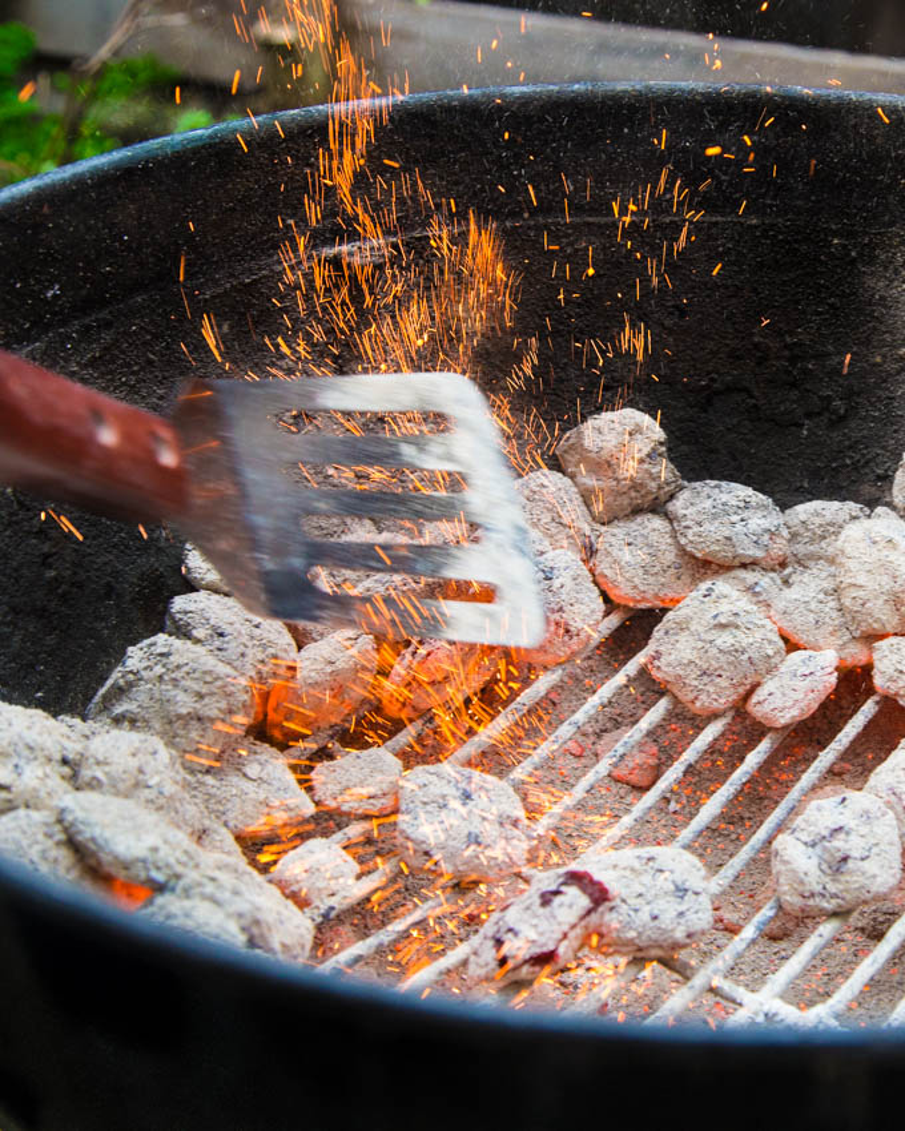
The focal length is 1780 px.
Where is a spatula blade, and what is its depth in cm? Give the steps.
Location: (280, 500)
Edges: (179, 434), (533, 567)
Span in the image = sqrt((533 - 179)^2 + (567 - 434)^2) = 378 px
Real span ≈ 12.3 cm
Depth = focal length * real span / span in the image = 1780 * 12.3 / 378 = 57.9 cm
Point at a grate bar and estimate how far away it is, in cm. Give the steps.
Location: (797, 793)
Edges: (712, 892), (877, 695)
Span in the image = sqrt((877 - 712)^2 + (892 - 695)^2) = 257 px
Real span ≈ 9.1 cm
Depth = focal length * real span / span in the image = 1780 * 9.1 / 257 = 63.0 cm
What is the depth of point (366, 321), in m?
0.74
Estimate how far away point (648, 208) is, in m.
0.74
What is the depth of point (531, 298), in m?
0.75
